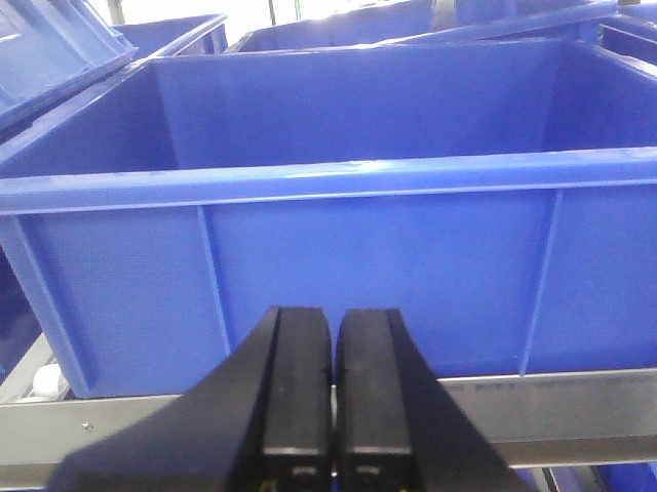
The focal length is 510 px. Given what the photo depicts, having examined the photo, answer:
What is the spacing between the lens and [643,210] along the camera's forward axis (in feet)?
0.94

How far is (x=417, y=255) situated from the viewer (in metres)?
0.30

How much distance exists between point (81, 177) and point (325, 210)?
131 millimetres

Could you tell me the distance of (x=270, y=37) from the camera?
86.6 centimetres

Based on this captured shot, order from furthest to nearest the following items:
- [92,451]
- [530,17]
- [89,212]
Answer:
[530,17] → [89,212] → [92,451]

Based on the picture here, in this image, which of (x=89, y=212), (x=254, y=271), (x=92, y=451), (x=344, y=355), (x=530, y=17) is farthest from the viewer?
(x=530, y=17)

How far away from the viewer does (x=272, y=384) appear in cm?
9.0

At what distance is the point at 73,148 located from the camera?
381 millimetres

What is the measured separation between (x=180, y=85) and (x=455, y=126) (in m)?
0.32

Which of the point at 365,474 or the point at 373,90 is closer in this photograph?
the point at 365,474

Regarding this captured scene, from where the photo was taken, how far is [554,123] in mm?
564

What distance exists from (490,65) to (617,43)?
0.17 m

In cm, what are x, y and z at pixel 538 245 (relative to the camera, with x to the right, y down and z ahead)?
(12.9, 1.3, 29.7)

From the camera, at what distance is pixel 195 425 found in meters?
0.07

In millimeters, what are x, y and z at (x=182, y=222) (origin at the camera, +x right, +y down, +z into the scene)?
(-74, 0, 279)

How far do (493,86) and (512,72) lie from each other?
25 millimetres

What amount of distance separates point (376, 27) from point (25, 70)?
0.62 m

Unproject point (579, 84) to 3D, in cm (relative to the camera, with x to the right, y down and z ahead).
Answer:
(26.2, -13.9, 51.1)

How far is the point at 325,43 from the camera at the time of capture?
0.91 meters

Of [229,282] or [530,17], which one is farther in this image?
[530,17]

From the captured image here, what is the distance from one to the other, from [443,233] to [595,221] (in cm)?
8.6

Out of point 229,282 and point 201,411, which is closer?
point 201,411

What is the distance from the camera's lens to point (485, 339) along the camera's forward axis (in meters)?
0.33
